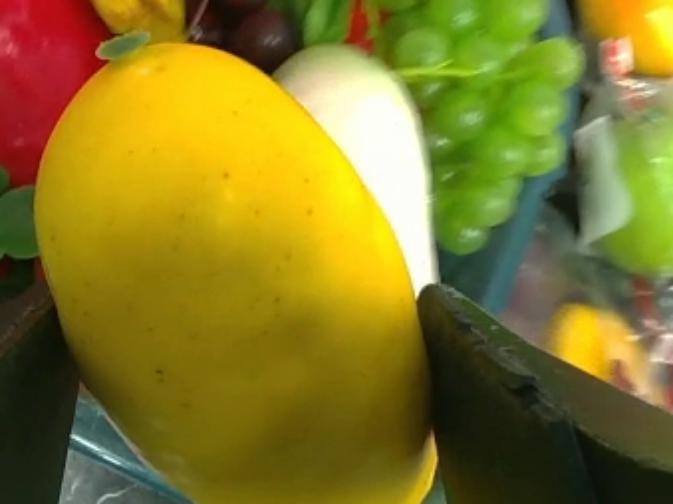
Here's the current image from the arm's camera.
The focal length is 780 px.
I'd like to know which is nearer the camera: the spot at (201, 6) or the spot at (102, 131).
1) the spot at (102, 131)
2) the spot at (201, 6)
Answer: 1
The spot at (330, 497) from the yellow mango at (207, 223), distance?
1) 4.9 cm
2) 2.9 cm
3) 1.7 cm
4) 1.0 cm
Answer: 1
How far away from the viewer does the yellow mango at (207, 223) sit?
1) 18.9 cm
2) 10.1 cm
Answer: 2
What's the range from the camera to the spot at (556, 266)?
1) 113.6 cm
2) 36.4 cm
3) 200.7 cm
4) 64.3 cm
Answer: 2
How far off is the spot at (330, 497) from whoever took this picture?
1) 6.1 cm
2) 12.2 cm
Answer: 2
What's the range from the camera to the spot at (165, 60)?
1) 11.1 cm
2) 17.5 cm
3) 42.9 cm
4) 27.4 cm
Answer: 1
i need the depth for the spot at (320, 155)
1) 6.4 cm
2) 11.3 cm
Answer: 2
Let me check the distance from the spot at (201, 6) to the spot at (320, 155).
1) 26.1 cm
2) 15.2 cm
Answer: 2
